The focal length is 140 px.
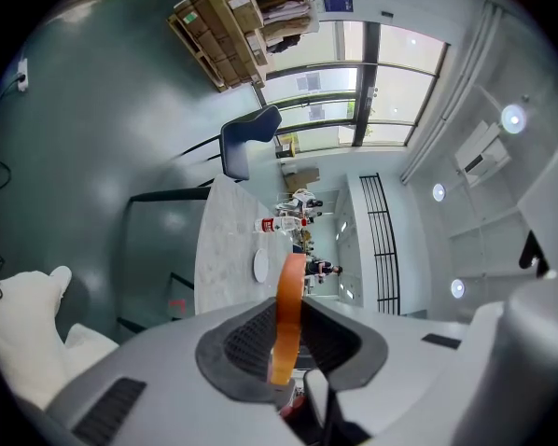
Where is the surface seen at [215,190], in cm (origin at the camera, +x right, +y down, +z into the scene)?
(-18.3, -9.3, 38.3)

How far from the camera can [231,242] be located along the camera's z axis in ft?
1.458

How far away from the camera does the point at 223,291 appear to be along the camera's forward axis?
370 mm

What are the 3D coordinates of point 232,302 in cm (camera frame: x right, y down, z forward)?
(-14.9, 25.3, 40.2)

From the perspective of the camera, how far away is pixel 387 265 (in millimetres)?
3625

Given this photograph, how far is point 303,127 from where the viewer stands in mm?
3456

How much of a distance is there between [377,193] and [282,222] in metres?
5.368

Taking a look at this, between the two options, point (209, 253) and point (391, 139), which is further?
point (391, 139)

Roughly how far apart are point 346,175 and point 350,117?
2267mm

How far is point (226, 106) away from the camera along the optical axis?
161.1cm

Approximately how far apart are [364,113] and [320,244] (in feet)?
18.251

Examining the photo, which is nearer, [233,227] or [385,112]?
[233,227]

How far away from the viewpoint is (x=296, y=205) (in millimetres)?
3407

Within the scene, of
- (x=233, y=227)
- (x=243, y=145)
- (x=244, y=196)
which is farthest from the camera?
(x=243, y=145)

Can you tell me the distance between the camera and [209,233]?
1.144 feet

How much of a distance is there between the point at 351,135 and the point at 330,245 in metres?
4.812

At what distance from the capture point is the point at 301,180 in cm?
490.4

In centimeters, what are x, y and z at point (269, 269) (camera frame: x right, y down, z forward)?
(-5.4, 24.8, 73.1)

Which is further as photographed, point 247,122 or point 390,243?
point 390,243

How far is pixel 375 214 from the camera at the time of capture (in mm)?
4246

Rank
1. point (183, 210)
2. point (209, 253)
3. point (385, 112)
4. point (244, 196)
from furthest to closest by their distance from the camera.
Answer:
1. point (385, 112)
2. point (183, 210)
3. point (244, 196)
4. point (209, 253)

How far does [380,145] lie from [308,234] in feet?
16.253

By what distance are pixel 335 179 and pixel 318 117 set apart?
2.557 metres
